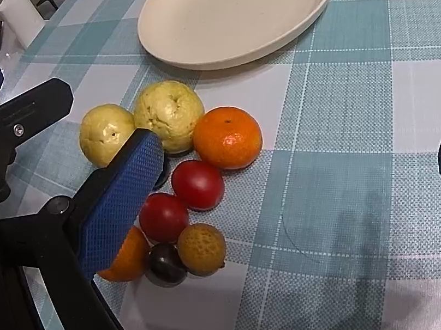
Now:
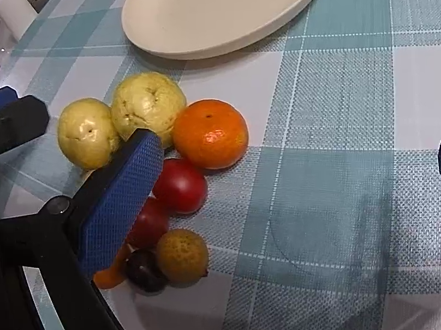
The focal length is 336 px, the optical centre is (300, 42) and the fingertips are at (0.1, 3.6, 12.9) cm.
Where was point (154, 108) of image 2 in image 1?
[176, 114]
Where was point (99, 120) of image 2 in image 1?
[121, 124]
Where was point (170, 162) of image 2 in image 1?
[189, 163]
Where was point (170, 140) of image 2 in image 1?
[190, 143]
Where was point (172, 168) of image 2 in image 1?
[192, 168]
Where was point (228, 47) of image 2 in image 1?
[241, 59]
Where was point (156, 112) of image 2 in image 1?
[179, 118]
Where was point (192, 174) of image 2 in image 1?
[211, 174]
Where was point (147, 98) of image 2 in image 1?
[169, 105]
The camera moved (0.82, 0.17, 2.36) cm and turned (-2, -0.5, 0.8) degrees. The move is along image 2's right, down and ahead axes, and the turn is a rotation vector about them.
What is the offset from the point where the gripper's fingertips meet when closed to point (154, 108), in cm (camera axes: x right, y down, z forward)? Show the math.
Same point in image 1: (176, 114)
Lens distortion: too large to triangulate
Estimated depth ~ 18.4 cm
Right of the camera ~ -8.7 cm
Down from the camera ~ 4.0 cm
Offset = (right, down, depth) - fingertips = (-8.7, 4.0, 18.4) - (0.1, 3.6, 12.9) = (-8.8, 0.4, 5.5) cm
Between the fingers? no
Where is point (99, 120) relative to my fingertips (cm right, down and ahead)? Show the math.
Same point in image 1: (121, 124)
Lens distortion: too large to triangulate
Estimated depth ~ 16.2 cm
Right of the camera ~ -11.5 cm
Down from the camera ~ 4.4 cm
Offset = (right, down, depth) - fingertips = (-11.5, 4.4, 16.2) - (0.1, 3.6, 12.9) = (-11.6, 0.8, 3.3) cm
Between the fingers? no
